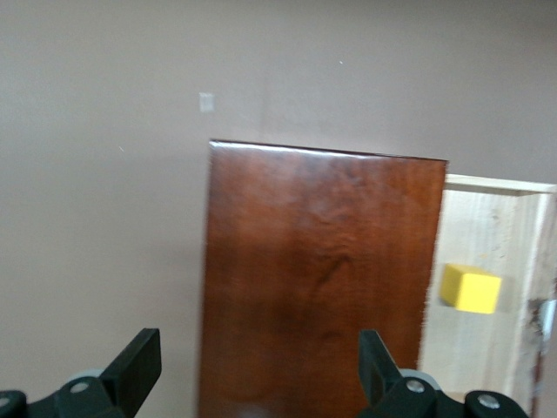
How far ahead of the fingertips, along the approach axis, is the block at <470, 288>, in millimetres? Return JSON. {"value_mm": 252}
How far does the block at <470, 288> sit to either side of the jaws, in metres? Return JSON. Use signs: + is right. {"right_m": 0.247}
